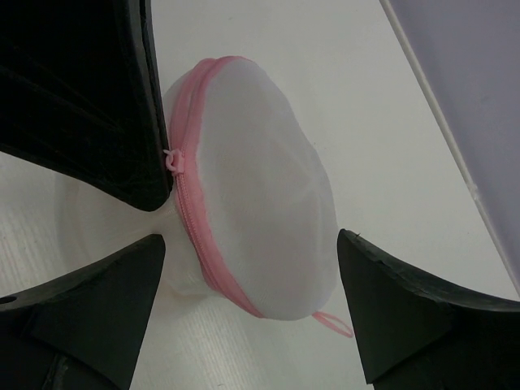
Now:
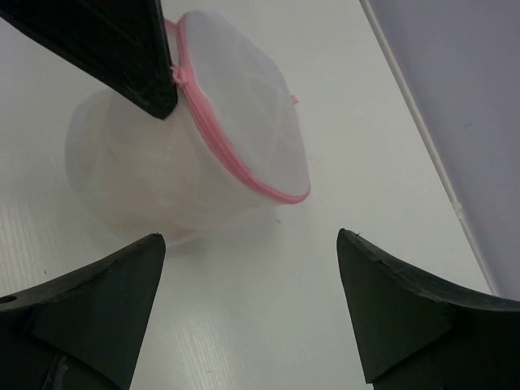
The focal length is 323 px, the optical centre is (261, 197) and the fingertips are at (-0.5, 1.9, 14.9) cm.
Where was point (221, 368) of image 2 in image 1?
[233, 380]
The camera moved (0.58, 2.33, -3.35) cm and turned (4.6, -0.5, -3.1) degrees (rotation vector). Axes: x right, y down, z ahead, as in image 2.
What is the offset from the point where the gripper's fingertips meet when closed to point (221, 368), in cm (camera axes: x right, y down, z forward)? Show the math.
Same point in image 1: (233, 380)
Lens distortion: small
Corrected for the turn = (233, 380) rotated by (-4.6, 0.5, 3.1) degrees = (223, 414)
Parallax in y = 414 - 368 = 46 px
Pixels from centre = 414 - 197 = 217 px
Depth = (focal length * move down - pixels from centre * move ahead) / parallax = (323 * 2.33 - 217 * (-3.35)) / 46 = (752.59 - (-726.95)) / 46 = 1479.54 / 46 = 32.2 cm
Right of the camera ≈ -4.1 cm
Down from the camera ≈ 17.3 cm
From the fingertips = (right, down, depth) - fingertips = (-4.1, 17.3, 32.2) - (-0.5, 1.9, 14.9) = (-3.6, 15.4, 17.3) cm
If I closed now, would that point be between the fingertips? no
